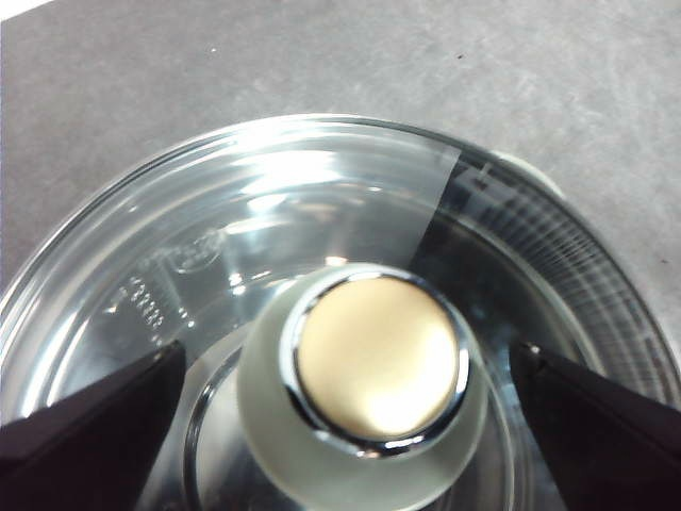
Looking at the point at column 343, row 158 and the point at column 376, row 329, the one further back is the point at column 343, row 158.
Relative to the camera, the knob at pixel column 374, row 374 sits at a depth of 4.6 inches.
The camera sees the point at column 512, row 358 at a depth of 5.3 inches.
